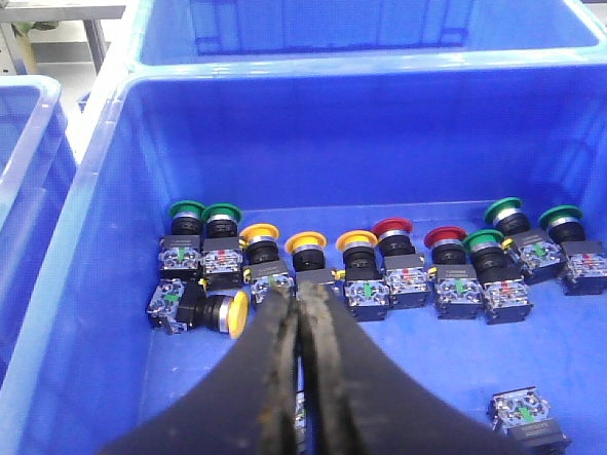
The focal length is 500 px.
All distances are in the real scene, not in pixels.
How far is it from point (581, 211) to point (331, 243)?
232 mm

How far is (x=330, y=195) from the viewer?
50.2 cm

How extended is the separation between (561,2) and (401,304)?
13.13 inches

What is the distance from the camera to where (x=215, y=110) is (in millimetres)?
416

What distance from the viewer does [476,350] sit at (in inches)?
16.43

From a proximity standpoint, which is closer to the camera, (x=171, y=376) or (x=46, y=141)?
(x=46, y=141)

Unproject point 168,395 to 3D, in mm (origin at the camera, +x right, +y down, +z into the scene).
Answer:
(-101, 126, 387)

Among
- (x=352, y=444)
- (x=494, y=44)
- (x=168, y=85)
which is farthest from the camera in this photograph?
(x=494, y=44)

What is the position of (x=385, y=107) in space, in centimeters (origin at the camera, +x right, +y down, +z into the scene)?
(6.9, -10.2, 42.6)

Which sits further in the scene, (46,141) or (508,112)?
(508,112)

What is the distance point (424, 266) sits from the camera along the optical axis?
0.44 meters

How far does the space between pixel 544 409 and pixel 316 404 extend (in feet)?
1.08

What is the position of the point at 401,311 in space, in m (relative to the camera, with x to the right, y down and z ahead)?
(0.084, 0.072, 0.441)

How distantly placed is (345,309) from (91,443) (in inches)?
10.04

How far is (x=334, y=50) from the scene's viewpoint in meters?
0.69

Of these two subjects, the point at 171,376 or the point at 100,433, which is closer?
the point at 100,433

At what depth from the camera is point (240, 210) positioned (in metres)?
0.51

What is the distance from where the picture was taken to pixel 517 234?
461mm

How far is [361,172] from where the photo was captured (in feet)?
1.57

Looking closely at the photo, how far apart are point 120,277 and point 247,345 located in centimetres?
29.3

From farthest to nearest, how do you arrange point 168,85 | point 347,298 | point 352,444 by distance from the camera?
point 347,298 > point 168,85 > point 352,444

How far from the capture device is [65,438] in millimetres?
260

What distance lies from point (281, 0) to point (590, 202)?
42.9 centimetres
